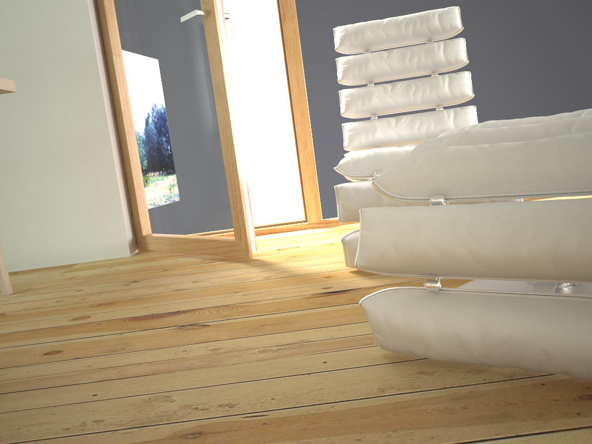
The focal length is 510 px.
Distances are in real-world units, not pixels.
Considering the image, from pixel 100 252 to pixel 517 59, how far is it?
239 cm

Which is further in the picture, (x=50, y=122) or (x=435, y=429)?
(x=50, y=122)

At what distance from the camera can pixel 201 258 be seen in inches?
91.4

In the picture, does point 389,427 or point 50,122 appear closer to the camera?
point 389,427

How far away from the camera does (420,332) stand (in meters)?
0.91

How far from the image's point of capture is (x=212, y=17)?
200 cm

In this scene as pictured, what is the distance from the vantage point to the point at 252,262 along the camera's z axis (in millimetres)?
2089

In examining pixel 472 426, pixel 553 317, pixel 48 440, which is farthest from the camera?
pixel 48 440

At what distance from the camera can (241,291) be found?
166 centimetres

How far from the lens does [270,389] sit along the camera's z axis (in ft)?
3.11

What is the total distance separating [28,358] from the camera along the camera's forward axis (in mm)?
1292

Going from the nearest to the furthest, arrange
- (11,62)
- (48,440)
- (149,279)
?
1. (48,440)
2. (149,279)
3. (11,62)

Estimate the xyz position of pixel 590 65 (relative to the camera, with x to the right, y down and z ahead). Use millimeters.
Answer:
(1550, -745, 2697)

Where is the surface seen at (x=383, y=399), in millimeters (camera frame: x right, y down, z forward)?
(146, 322, 856)

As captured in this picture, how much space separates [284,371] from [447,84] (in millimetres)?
1572

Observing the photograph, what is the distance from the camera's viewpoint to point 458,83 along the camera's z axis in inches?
85.0

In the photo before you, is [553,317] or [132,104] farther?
[132,104]

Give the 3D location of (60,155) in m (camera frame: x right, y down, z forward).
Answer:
(-1.19, -0.26, 2.59)

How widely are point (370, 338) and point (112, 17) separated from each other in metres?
2.18

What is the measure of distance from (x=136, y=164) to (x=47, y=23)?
2.63 feet

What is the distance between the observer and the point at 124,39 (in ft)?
8.25

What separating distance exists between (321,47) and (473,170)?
1.91 m

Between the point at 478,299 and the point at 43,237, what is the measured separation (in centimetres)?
238
